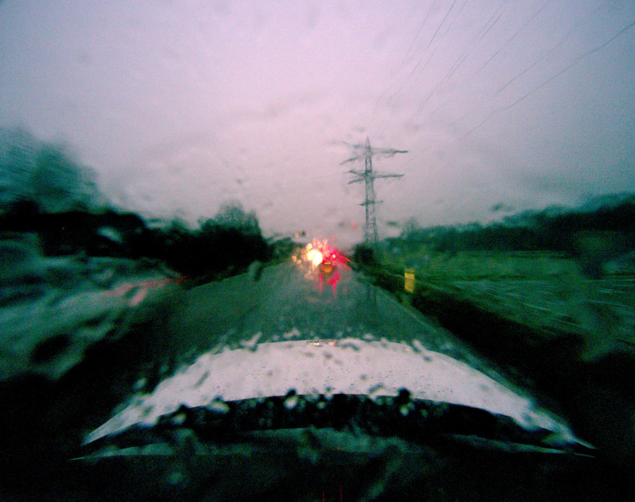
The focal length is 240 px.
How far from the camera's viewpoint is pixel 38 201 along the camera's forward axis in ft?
32.9

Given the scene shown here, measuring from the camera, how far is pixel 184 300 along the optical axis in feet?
15.7

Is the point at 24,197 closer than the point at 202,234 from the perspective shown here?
Yes

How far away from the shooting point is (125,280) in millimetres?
3473

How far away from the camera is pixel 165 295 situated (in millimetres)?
4324

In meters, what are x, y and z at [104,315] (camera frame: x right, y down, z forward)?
(-2.82, 0.84, 3.07)

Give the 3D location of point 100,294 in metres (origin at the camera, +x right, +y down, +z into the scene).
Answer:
(-2.84, 0.57, 3.04)

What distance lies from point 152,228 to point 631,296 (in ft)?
110

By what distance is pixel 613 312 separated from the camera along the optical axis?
12.2 meters

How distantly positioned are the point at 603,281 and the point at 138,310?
119 ft

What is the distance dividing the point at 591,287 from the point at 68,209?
34.7m

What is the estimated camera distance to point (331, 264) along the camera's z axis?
19.7 meters

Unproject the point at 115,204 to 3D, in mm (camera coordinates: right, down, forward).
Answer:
(-13499, -2883, 15541)

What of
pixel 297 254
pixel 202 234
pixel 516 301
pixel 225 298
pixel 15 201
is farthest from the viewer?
pixel 297 254

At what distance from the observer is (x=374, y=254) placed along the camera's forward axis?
94.1 ft

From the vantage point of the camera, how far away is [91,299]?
2.97 meters

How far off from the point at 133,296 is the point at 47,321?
1115 millimetres

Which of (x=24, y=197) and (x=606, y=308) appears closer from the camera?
(x=24, y=197)

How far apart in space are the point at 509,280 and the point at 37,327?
106 feet

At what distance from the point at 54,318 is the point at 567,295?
2479 centimetres

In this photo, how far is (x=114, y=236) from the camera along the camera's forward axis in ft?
41.7

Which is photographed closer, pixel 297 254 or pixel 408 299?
pixel 408 299

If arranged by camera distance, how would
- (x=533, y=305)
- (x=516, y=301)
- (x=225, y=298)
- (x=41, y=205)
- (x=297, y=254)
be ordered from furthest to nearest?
(x=297, y=254) → (x=516, y=301) → (x=533, y=305) → (x=41, y=205) → (x=225, y=298)
